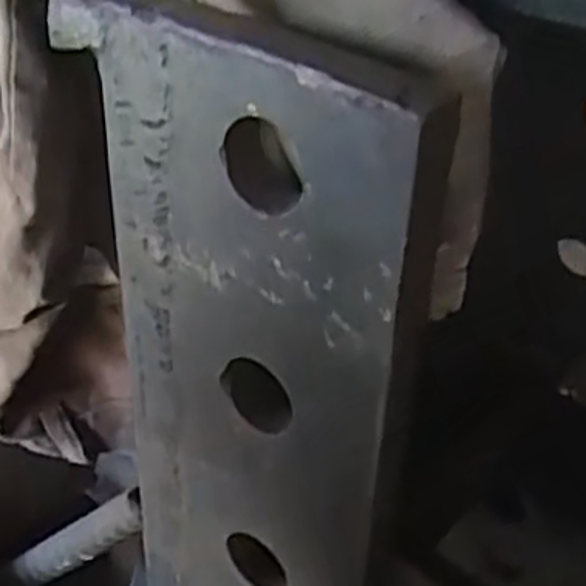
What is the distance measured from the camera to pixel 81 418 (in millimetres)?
501

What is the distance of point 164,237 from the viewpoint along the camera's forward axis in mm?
340

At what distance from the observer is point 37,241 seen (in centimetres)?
36.6

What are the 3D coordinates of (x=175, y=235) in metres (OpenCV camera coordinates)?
(-0.042, -0.020, 0.337)

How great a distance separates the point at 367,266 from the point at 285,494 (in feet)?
0.408

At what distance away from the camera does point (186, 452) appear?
1.295 ft

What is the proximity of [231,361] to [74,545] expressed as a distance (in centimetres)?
19.6

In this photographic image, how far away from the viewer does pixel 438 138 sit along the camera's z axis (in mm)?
257

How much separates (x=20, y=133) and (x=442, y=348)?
0.361 metres

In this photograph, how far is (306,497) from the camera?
36.4 cm

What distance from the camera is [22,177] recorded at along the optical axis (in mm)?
342

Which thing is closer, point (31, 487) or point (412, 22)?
point (412, 22)

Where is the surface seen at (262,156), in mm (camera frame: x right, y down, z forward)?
(-10, -42, 298)

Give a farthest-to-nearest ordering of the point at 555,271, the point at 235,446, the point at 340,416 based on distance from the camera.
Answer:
1. the point at 555,271
2. the point at 235,446
3. the point at 340,416

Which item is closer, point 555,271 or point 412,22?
point 412,22

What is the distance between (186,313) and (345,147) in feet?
0.372

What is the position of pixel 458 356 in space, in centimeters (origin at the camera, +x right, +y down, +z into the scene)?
(10.6, 4.1, 62.4)

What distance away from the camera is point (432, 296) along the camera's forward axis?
30.3 centimetres

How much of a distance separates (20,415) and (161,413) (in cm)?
12.9

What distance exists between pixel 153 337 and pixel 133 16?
13.1cm

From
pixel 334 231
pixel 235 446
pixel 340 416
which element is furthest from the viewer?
pixel 235 446

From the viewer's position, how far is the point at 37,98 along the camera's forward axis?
331mm

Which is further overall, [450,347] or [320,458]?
[450,347]
